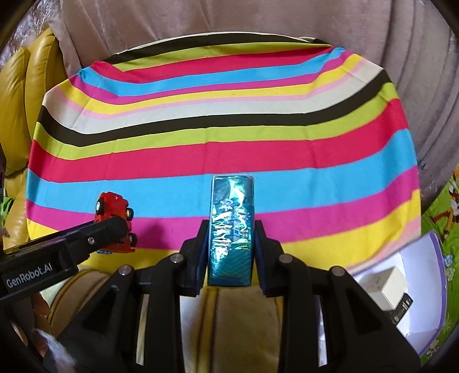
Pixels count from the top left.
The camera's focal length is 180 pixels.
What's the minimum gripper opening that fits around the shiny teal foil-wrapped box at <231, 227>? About 25 mm
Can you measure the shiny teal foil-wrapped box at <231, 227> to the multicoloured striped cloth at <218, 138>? About 224 mm
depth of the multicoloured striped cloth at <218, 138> About 296 mm
